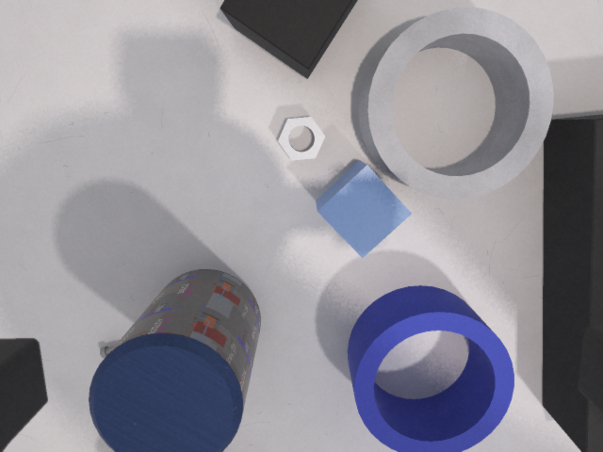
<question>Less than 200 mm between the lens and pixel (81, 123)?
(a) No
(b) Yes</question>
<answer>a</answer>
<question>Which of the block seen at (362, 208) or the can seen at (180, 369) is the shorter distance from the camera?
(a) the can
(b) the block</question>
<answer>a</answer>
<question>How far does the camera sit from the nut seen at (312, 149)?
(a) 146 mm
(b) 298 mm
(c) 608 mm</question>
<answer>b</answer>
<question>Distance of pixel (404, 175) from the lens?
(a) 456 mm
(b) 267 mm
(c) 781 mm
(d) 1336 mm</question>
<answer>b</answer>
